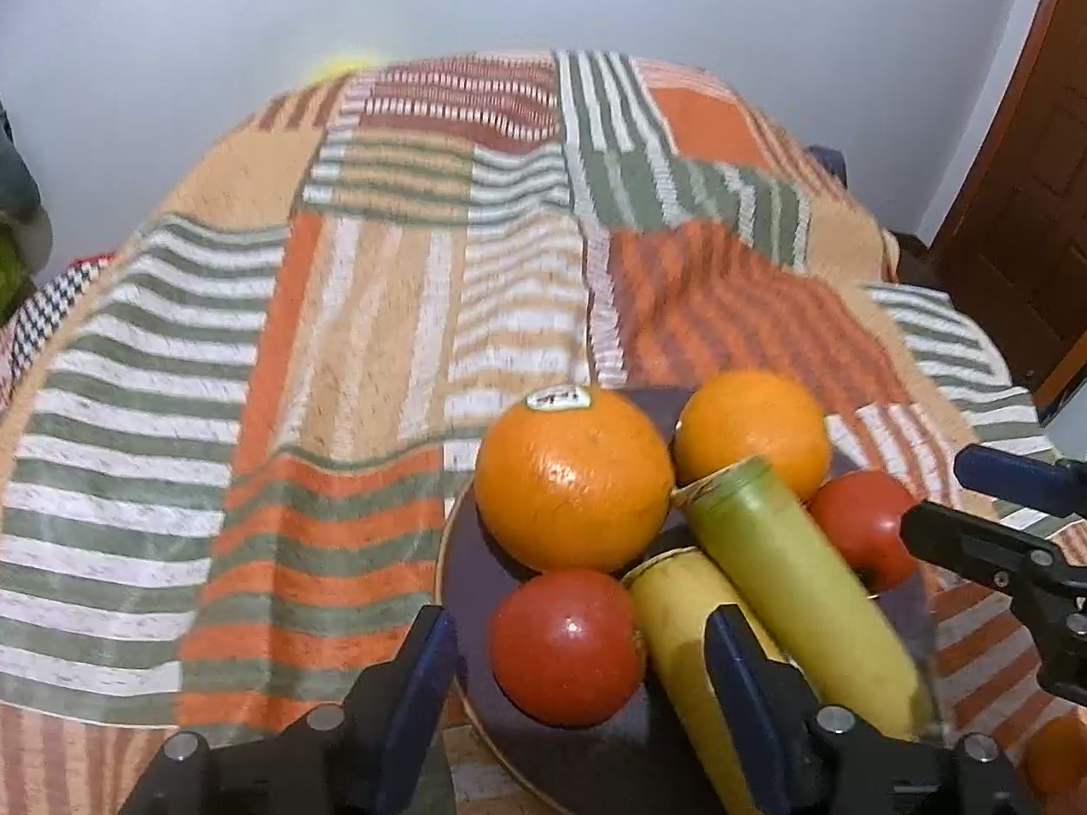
[INFO] breadth of the tomato located at x=565, y=642: 43mm
[INFO] the tomato located at x=565, y=642 depth estimate: 134mm
